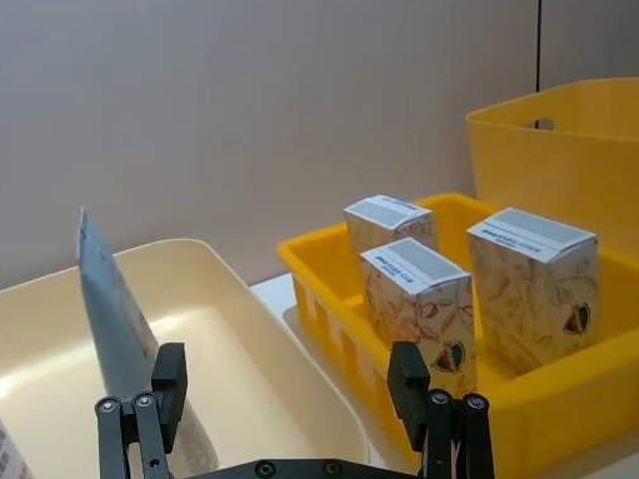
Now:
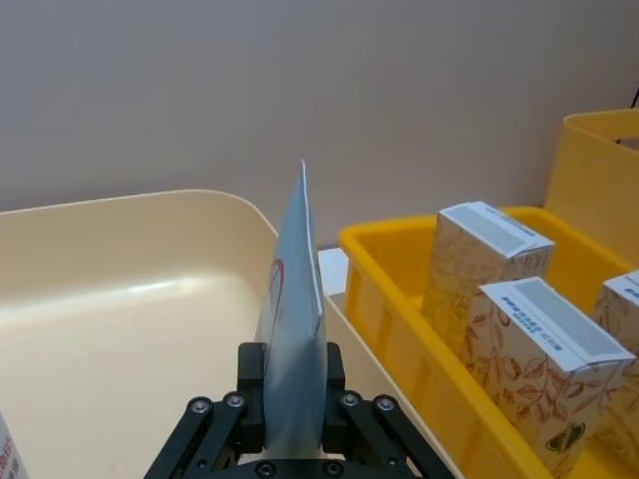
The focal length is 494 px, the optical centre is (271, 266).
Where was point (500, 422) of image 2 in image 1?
[383, 351]
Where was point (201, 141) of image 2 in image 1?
[157, 203]
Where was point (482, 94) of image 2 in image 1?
[389, 113]
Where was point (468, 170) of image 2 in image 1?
[401, 179]
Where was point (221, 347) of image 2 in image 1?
[197, 364]
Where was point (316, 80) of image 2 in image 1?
[239, 134]
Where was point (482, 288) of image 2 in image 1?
[362, 254]
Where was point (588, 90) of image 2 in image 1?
[488, 88]
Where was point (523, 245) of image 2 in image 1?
[405, 218]
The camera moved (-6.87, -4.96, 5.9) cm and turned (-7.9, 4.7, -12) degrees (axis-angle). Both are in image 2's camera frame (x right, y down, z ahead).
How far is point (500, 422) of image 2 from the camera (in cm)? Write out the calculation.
In image 1: (383, 351)
Lens distortion: small
With the camera's turn undone = (383, 351) rotated by (7.9, -4.7, 12) degrees = (327, 298)
Parallax in x = 327 - 500 = -173 px
Pixels from centre = 327 - 271 = 56 px
Depth = (focal length * move right - pixels from centre * move ahead) / parallax = (494 * (-6.87) - 56 * 5.9) / (-173) = (-3393.78 - 330.4) / (-173) = -3724.18 / (-173) = 21.5 cm
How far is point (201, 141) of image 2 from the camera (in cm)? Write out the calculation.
In image 1: (157, 203)
Lens distortion: small
With the camera's turn undone = (157, 203) rotated by (7.9, -4.7, 12) degrees = (133, 102)
Parallax in x = 133 - 201 = -68 px
Pixels from centre = 133 - 271 = -138 px
Depth = (focal length * move right - pixels from centre * move ahead) / parallax = (494 * (-6.87) - (-138) * 5.9) / (-68) = (-3393.78 - (-814.2)) / (-68) = -2579.58 / (-68) = 37.9 cm
